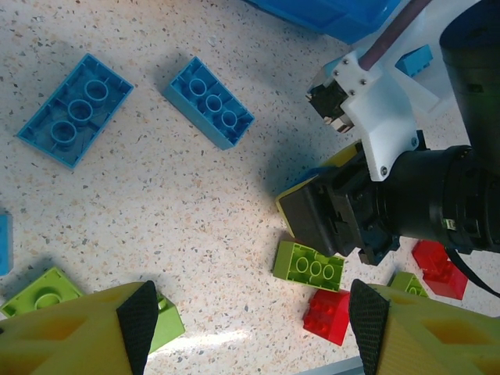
Along the gripper's pointing direction, would the blue bin seen at (x=348, y=19) lie beyond a 0.4 meters advance?

No

How far is the light blue brick seen at (x=195, y=91) displaced sideways from the gripper fingers?

Left by 0.044 meters

How far is the small green brick seen at (x=299, y=263) beyond where the jaws currently end, along the gripper axis?

0.138 meters

Sideways move to line up with the blue bin seen at (x=348, y=19), please.

Right by 0.080 meters

right shift needed to reach the small green brick seen at (x=299, y=263)?

Yes

How far forward must the end effector still travel before its fingertips come level with the light blue brick seen at (x=195, y=91)?

0.164 meters

